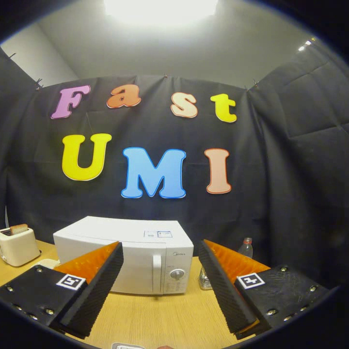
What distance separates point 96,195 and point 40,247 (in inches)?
19.47

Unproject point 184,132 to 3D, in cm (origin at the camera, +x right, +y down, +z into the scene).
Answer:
(5.9, -27.6, 88.3)

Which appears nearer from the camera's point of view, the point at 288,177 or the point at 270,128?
the point at 288,177

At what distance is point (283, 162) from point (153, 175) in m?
0.703

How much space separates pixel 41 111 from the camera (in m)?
0.715

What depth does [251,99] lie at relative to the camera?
0.975 m

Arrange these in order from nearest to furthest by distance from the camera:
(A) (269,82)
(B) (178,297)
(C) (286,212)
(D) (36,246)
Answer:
(B) (178,297) < (D) (36,246) < (C) (286,212) < (A) (269,82)

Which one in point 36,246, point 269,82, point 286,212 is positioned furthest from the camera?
point 269,82

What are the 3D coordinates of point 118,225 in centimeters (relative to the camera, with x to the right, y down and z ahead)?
(-18.8, 19.5, 48.3)

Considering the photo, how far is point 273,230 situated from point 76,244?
0.852 m

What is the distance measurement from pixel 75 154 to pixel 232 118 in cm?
100.6

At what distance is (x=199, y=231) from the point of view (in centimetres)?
79.6

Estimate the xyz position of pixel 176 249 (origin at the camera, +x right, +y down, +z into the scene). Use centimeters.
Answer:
(0.8, 20.8, 34.4)

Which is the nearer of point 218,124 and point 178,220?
point 178,220

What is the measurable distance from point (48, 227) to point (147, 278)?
720 millimetres

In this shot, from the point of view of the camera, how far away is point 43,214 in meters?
0.654

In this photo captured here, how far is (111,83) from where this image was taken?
0.868 meters

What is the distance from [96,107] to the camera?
826mm

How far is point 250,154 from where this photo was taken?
891 mm

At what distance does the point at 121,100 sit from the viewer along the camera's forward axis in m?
0.858

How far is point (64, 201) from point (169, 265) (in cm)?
70.2

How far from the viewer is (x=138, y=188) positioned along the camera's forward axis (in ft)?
2.611

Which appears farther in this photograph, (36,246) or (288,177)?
(288,177)
